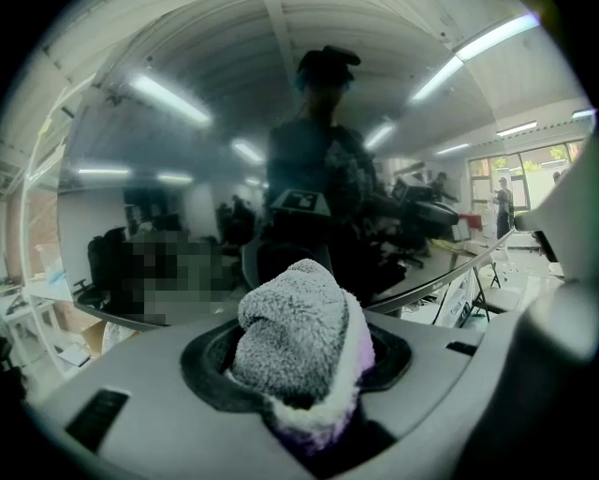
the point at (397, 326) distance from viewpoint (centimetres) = 6.2
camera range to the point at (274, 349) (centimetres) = 6.1
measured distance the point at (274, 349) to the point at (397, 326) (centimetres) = 6.7
